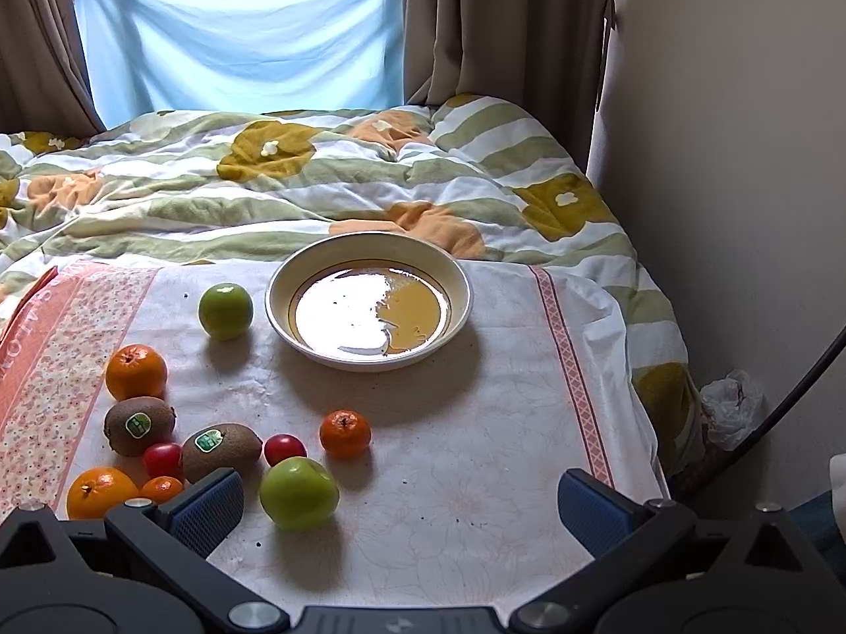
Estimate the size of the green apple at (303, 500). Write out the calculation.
True size ≈ 5.1 cm
Opposite edges: (275, 465), (322, 523)
Size in the image = sqrt((322 - 275)^2 + (523 - 465)^2) = 75 px
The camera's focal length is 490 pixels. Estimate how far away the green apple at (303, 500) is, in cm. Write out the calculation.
Depth = focal length * true size / size in the image = 490 * 5.1 / 75 = 33.3 cm
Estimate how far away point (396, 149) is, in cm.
119.0
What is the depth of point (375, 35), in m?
1.390
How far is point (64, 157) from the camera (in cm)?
117.3
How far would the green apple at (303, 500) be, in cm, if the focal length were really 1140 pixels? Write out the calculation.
Depth = focal length * true size / size in the image = 1140 * 5.1 / 75 = 77.5 cm
